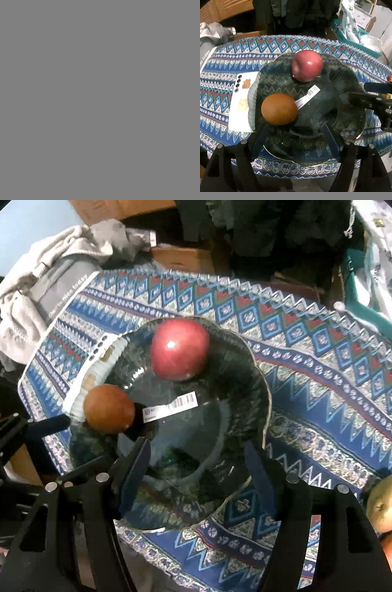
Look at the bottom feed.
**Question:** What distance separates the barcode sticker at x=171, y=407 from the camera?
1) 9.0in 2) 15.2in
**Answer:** 1

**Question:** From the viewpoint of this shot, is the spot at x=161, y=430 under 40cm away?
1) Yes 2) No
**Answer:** 1

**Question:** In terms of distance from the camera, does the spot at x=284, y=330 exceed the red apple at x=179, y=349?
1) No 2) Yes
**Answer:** 2

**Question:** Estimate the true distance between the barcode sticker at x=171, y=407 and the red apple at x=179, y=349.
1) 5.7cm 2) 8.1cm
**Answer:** 2

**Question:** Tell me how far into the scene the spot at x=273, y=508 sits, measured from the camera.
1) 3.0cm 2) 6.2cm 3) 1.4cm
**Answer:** 2

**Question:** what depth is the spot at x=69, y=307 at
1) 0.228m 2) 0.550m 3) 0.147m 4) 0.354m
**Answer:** 4

